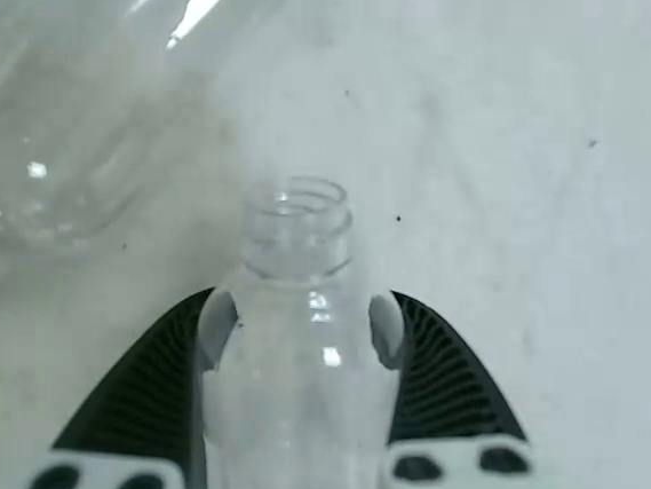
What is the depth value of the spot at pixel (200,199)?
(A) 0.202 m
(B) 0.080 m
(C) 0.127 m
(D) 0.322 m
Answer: C
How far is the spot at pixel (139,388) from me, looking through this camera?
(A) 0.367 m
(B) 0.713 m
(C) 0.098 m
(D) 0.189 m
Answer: C
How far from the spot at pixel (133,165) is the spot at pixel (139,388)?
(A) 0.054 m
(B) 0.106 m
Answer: A
